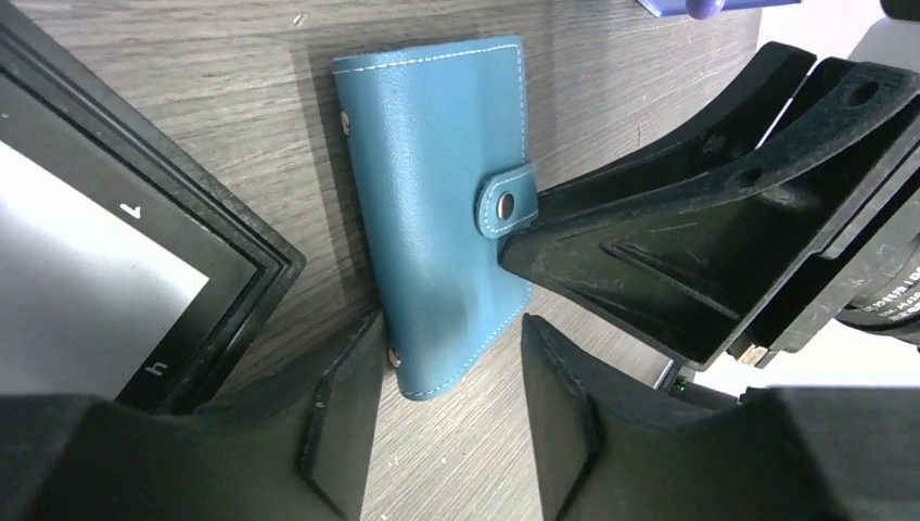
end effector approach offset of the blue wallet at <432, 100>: 31 millimetres
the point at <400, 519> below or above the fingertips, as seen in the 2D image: below
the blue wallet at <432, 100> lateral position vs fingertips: 4 millimetres left
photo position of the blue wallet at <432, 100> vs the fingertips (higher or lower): higher
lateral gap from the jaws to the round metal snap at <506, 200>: 19 millimetres right
